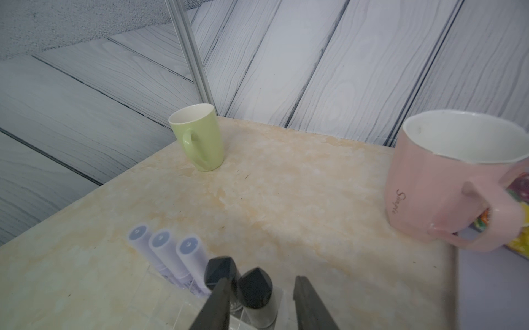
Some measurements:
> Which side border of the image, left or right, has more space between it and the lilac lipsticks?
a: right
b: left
a
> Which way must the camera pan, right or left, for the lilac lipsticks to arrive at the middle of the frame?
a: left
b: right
a
